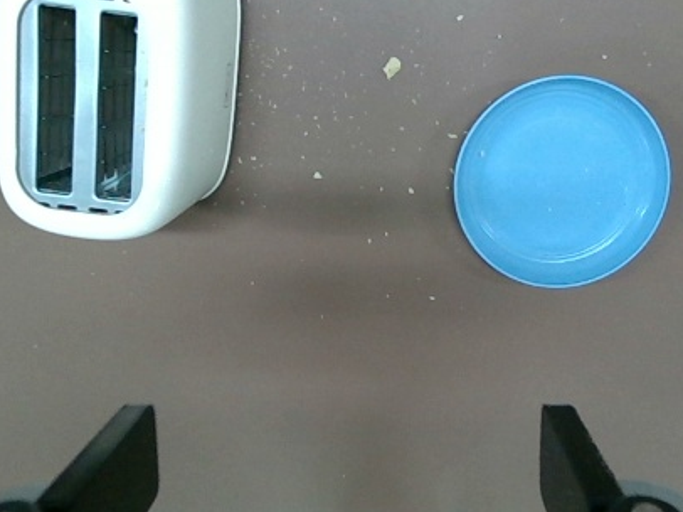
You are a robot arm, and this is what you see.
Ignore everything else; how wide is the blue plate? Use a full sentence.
The blue plate is approximately 19.7 centimetres in width.
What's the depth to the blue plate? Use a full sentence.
The distance between the lens and the blue plate is 61.2 centimetres.
